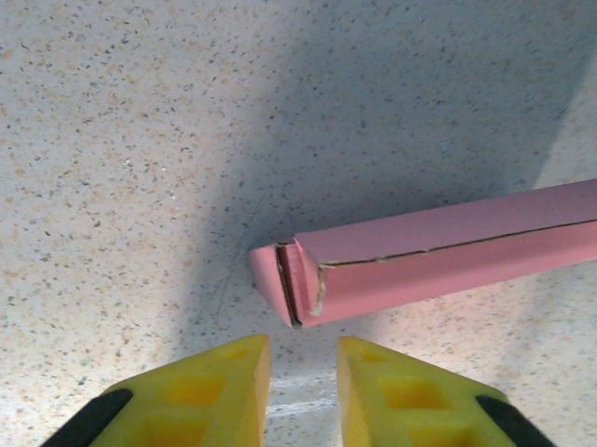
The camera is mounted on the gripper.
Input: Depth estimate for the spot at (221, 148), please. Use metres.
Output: 0.237 m
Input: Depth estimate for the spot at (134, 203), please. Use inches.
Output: 8.9 in
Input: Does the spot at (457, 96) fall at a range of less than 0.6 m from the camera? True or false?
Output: true
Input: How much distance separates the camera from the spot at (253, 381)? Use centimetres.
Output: 6.8 cm
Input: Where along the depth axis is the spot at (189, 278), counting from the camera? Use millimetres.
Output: 234 mm
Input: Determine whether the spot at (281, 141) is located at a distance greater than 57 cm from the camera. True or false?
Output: false
